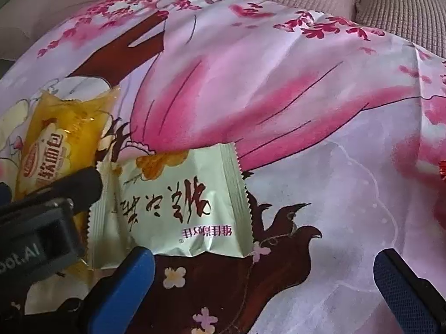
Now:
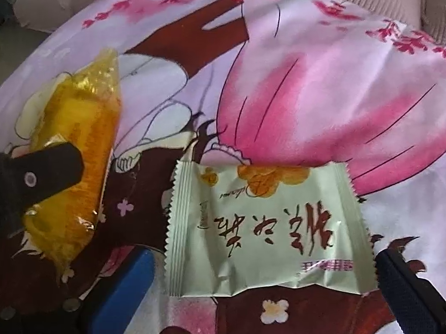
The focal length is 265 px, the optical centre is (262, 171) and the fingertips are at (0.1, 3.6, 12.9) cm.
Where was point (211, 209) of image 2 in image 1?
[119, 196]
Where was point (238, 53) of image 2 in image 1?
[152, 63]
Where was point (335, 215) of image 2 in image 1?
[210, 187]
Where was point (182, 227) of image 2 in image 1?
[100, 213]
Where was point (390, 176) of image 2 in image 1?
[281, 150]
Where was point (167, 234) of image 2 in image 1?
[89, 219]
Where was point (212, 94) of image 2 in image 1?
[128, 101]
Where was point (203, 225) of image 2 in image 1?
[115, 210]
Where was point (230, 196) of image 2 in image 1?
[130, 182]
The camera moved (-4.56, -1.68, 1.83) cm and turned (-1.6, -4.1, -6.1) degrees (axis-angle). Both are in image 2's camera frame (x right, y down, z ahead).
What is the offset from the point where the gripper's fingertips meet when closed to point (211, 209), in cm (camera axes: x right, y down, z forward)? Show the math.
In image 1: (119, 196)
Lens distortion: too large to triangulate
Estimated depth ≈ 11.3 cm
Right of the camera = (x - centre x) × depth / focal length = (211 - 262) × 11.3 / 265 = -2.2 cm
Down from the camera = (y - centre y) × depth / focal length = (209 - 171) × 11.3 / 265 = 1.6 cm
Offset = (right, down, depth) - fingertips = (-2.2, 1.6, 11.3) - (0.1, 3.6, 12.9) = (-2.3, -2.0, -1.6) cm
Would the fingertips close on that exact spot? no
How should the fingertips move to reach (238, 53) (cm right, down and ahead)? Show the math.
In image 1: (152, 63)
Lens distortion: too large to triangulate
Estimated depth ≈ 16.3 cm
Right of the camera ≈ -1.6 cm
Down from the camera ≈ -7.9 cm
Offset = (right, down, depth) - fingertips = (-1.6, -7.9, 16.3) - (0.1, 3.6, 12.9) = (-1.7, -11.5, 3.4) cm
Would the fingertips close on that exact spot? no
